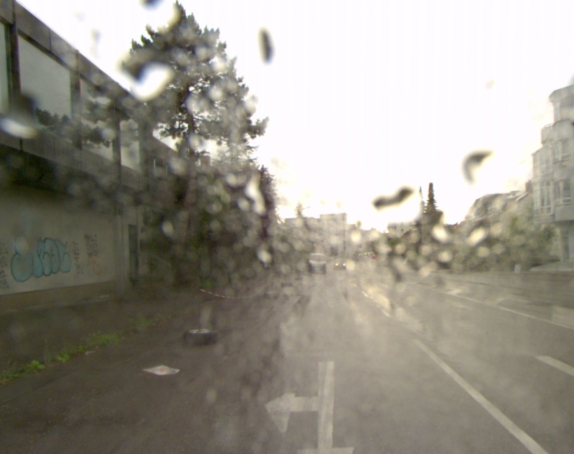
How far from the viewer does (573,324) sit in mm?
8946

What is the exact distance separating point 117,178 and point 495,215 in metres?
53.5

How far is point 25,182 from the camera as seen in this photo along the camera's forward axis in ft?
38.0

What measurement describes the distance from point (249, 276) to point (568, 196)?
22917mm

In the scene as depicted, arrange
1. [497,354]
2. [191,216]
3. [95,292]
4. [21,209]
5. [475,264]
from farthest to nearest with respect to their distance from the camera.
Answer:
[475,264] → [191,216] → [95,292] → [21,209] → [497,354]

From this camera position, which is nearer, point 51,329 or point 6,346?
point 6,346

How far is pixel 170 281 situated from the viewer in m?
17.3

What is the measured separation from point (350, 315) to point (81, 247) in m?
9.46

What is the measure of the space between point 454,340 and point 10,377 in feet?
23.5

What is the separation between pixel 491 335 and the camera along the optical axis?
8.20 meters

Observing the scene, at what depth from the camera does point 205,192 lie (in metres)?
22.2

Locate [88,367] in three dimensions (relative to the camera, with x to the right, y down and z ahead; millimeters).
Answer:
(-3069, 2214, 6959)

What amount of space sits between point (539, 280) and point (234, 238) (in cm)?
1691

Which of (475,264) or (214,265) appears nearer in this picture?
(214,265)

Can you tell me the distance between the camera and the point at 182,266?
64.0 ft

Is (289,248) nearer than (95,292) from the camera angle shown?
No

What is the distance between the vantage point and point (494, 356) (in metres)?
6.57

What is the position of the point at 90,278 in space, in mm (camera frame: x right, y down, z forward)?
(-6762, 1870, 15806)

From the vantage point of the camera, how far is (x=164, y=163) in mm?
22727

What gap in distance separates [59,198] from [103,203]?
2.54m

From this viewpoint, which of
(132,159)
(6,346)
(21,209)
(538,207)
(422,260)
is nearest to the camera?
(6,346)

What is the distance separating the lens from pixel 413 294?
17.7 m

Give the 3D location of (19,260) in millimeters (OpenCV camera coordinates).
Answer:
(-7140, 944, 12425)
